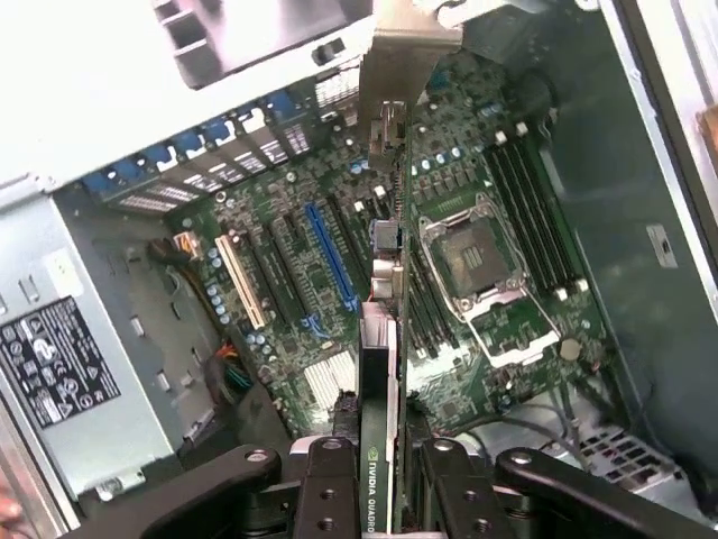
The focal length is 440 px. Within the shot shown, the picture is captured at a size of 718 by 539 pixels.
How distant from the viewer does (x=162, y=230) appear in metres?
0.373

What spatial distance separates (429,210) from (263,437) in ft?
0.764

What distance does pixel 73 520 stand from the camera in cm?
25.5

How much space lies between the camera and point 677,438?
1.197 ft

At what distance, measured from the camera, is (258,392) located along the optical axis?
14.22 inches

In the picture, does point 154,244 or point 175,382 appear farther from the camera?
point 154,244

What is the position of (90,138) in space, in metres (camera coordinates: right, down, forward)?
(-0.146, -0.074, 0.239)

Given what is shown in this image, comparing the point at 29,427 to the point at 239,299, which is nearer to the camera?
the point at 29,427

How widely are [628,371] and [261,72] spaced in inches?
15.49

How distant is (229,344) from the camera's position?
1.226 feet

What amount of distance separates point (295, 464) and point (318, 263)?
0.296 metres

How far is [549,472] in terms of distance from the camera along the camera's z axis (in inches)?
3.68

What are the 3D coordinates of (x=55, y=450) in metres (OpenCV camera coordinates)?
(-0.175, 0.102, 0.252)

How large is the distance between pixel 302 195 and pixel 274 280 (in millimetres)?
79

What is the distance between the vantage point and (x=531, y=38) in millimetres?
301

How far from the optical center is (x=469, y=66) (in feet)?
1.206

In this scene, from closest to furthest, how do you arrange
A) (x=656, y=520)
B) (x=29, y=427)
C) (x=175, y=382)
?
1. (x=656, y=520)
2. (x=29, y=427)
3. (x=175, y=382)

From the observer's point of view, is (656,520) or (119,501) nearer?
(656,520)

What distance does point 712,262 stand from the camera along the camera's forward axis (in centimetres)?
25.2

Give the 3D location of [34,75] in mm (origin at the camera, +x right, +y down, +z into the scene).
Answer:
(-292, -179, 394)

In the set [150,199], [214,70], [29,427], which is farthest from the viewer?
[214,70]

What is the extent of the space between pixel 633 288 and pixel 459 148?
0.181 m

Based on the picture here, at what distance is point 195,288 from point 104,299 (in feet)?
0.453
